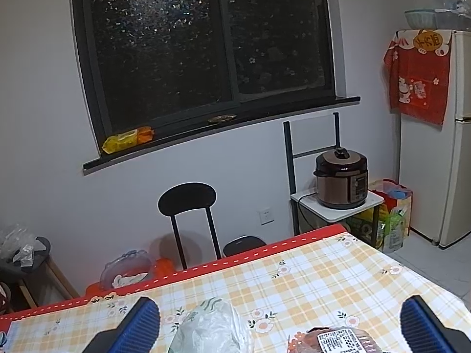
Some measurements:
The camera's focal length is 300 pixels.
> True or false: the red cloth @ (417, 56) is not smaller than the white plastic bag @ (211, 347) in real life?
true
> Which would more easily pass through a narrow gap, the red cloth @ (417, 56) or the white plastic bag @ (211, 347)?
the white plastic bag
